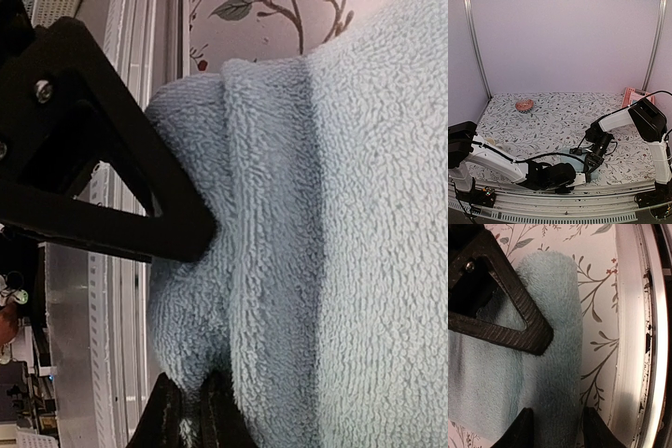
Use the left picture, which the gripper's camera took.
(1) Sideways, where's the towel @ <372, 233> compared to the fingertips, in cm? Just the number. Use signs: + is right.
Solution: +3.9
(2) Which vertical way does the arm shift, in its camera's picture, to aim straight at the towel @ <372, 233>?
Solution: up
